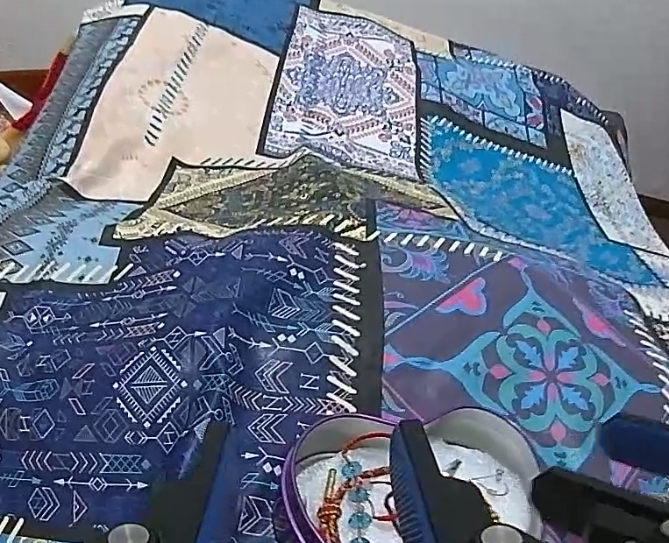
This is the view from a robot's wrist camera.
The z-distance from the camera to the point at x=42, y=279 is 28 centimeters.
The Euclidean distance from the point at x=622, y=508 to the point at x=592, y=497 measures 1 centimeter.
The distance between the lens and the point at x=310, y=397 is 23 centimeters.
From the lens, the point at x=258, y=330 is about 24 centimeters away.
Along the camera's viewing axis, the point at x=622, y=508 is 12 centimeters out.
